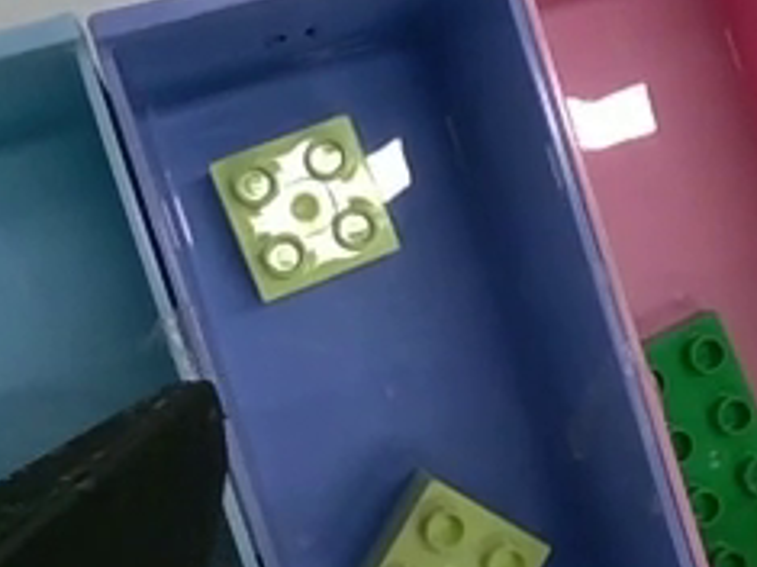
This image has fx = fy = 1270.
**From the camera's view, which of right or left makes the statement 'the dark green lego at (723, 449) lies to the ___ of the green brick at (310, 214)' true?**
right

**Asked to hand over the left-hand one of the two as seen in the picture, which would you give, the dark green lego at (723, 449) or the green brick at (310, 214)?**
the green brick

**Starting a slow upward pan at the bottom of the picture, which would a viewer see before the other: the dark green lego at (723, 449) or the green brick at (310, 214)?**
the dark green lego

